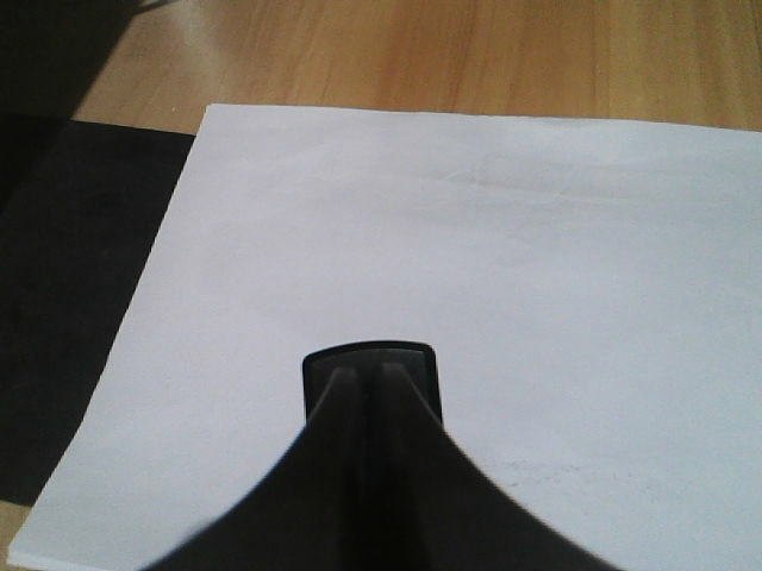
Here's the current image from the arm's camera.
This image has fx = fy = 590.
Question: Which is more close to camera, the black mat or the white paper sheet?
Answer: the white paper sheet

